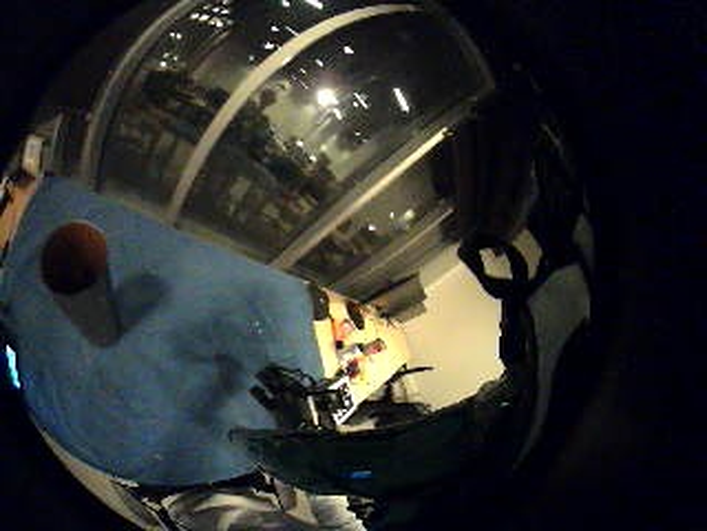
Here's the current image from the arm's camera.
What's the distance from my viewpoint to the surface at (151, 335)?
12.6 inches
